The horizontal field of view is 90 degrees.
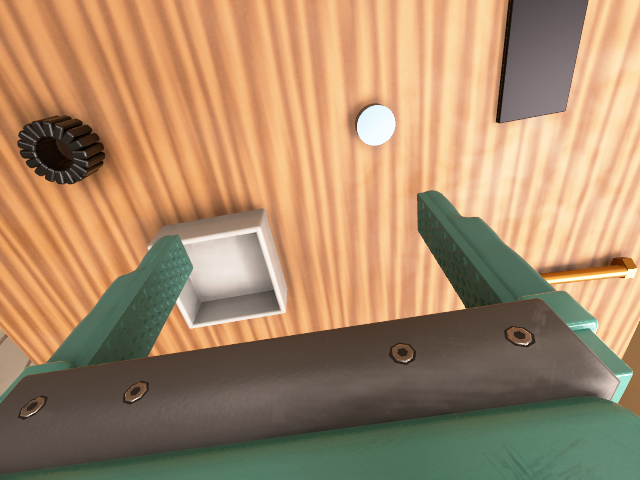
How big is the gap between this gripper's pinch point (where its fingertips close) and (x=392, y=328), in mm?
95

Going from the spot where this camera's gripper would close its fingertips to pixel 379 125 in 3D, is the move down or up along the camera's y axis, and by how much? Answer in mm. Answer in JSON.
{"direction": "up", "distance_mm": 79}

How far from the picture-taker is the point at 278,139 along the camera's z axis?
24.4cm

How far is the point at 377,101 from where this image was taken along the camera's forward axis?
234 mm

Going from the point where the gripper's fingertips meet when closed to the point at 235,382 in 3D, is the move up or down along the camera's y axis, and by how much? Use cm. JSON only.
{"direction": "down", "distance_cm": 3.0}

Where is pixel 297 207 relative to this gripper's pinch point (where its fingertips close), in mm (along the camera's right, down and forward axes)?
(-9, -24, 121)

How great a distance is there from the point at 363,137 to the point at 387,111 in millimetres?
24

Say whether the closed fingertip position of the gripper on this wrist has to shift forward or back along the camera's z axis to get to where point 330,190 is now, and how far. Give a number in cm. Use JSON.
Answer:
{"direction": "forward", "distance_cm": 11.4}

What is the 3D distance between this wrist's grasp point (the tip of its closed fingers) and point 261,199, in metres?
0.125

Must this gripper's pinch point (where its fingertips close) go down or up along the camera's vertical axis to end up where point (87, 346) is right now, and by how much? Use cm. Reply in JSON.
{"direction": "down", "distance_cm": 3.5}

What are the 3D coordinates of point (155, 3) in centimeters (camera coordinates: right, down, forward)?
(-10.2, -14.6, 19.9)

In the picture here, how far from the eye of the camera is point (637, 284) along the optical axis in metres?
0.339

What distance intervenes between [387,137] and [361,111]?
27mm

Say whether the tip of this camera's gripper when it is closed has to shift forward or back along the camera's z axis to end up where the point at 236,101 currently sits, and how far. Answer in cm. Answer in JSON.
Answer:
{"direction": "forward", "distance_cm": 7.7}

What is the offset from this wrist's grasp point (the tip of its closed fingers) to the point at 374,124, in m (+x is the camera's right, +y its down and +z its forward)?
(0.049, -0.080, 0.080)

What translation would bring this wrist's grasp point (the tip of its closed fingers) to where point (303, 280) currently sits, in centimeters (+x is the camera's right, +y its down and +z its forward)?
(-0.6, 4.3, 16.0)

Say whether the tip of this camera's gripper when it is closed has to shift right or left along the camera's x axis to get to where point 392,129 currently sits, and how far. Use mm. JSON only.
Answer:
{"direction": "right", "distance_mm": 63}

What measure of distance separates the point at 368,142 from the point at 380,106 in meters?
0.026

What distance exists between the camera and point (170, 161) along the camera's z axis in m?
0.248

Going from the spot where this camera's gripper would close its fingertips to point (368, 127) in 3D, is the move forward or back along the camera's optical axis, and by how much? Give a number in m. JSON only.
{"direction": "forward", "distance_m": 0.081}
